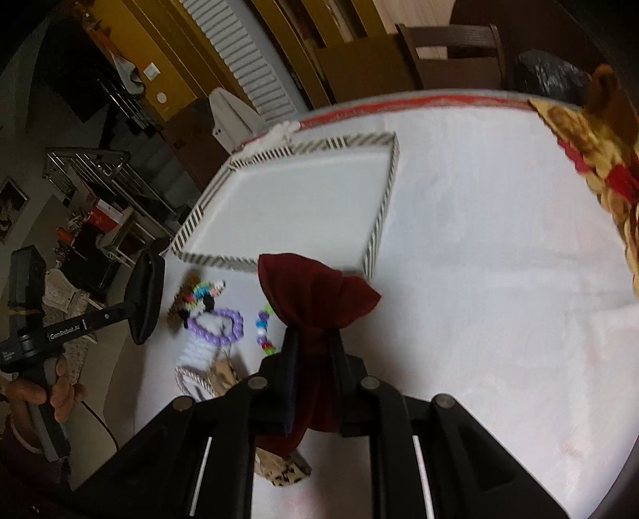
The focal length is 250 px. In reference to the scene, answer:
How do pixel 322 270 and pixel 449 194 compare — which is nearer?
pixel 322 270

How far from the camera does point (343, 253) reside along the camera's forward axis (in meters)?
0.256

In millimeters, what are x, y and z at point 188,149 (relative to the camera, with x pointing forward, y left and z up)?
(1000, 598, 618)

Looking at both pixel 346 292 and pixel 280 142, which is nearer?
pixel 346 292

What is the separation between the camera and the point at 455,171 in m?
0.254

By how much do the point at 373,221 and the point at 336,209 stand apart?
0.056 metres

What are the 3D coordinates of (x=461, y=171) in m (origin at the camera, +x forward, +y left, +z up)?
(0.250, -0.196, 0.131)

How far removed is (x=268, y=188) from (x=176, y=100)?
3.416 feet

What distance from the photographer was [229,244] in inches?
13.81

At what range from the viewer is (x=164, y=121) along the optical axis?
0.972m

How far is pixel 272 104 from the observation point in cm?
95.4

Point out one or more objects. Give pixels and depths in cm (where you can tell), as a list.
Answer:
- braided bracelet (188, 379)
- dark red bow (316, 296): 12.3 cm

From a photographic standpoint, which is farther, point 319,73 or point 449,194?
point 319,73

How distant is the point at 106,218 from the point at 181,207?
38.24 inches

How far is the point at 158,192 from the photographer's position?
2.098 metres

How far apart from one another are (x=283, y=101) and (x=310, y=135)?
0.716 meters

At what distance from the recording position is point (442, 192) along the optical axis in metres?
0.246

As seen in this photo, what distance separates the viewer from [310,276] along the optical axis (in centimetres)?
12.9
